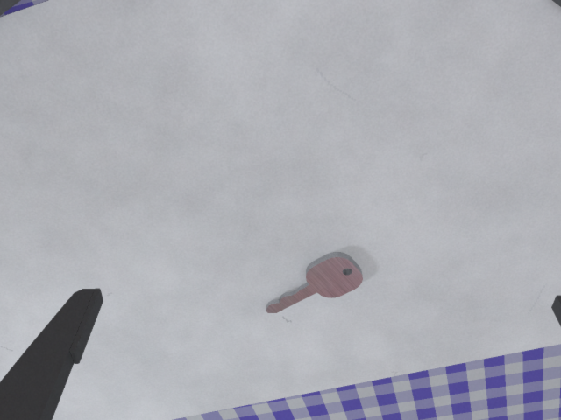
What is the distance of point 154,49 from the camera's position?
0.176 m

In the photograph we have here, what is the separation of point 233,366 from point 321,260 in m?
0.083

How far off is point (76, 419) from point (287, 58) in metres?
0.233

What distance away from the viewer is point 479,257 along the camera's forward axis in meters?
0.227

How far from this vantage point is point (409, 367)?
272 millimetres

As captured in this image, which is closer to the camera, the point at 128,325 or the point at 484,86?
the point at 484,86

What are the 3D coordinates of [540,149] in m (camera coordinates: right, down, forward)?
(0.093, -0.022, 0.195)

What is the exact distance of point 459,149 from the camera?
7.70 inches

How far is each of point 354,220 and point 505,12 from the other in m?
0.090

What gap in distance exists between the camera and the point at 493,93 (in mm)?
182

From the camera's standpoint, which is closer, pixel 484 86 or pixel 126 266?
pixel 484 86

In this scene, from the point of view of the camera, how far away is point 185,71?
0.180 metres

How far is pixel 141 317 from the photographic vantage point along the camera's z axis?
252mm

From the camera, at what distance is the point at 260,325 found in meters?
0.254

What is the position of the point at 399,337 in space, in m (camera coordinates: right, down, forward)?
(0.056, 0.060, 0.259)

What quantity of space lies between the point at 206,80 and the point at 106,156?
48 mm
